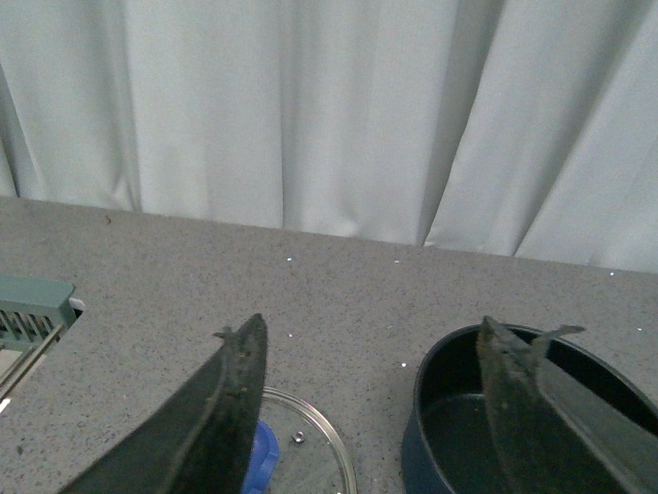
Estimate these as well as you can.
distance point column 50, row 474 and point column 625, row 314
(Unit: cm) My estimate is 58.9 cm.
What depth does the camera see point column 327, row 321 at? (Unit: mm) Roughly 435 mm from the viewpoint.
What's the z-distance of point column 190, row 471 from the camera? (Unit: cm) 5.8 cm or so.
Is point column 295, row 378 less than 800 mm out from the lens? Yep.
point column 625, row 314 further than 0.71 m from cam Nope.
